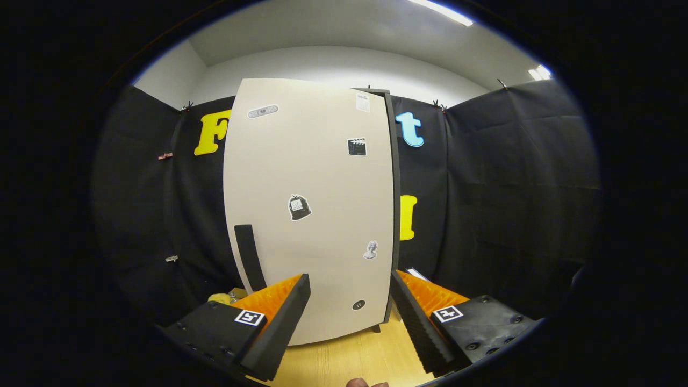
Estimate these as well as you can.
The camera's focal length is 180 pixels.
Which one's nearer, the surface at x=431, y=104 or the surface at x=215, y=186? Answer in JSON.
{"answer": "surface at x=215, y=186"}
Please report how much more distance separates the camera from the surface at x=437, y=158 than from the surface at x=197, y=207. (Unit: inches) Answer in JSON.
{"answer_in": 9.1}
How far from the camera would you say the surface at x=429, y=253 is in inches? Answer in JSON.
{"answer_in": 37.0}
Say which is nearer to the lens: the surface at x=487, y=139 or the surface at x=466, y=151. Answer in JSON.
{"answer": "surface at x=487, y=139"}
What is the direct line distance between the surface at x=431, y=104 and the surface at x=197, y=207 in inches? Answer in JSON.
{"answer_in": 60.3}
